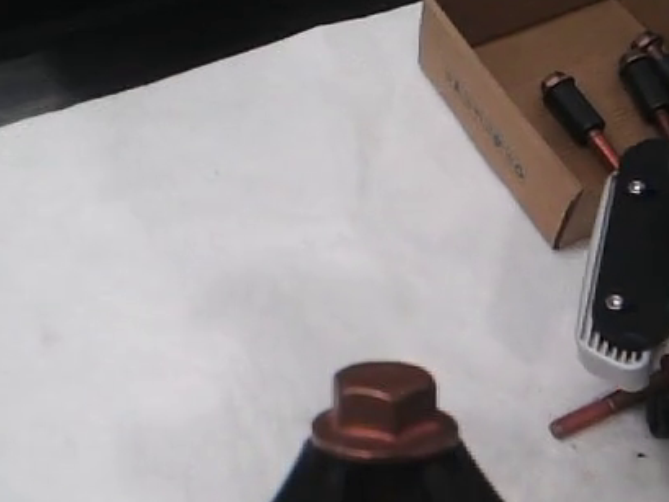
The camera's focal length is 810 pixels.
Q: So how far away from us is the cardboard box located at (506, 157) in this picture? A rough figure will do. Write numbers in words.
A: four hundred nineteen millimetres
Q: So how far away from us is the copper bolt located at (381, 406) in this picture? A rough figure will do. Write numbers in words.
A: one hundred three millimetres
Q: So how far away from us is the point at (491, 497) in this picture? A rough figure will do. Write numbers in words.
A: ninety-three millimetres
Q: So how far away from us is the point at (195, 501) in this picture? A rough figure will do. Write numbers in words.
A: three hundred fifty-one millimetres
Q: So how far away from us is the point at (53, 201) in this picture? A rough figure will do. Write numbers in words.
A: four hundred fifty millimetres
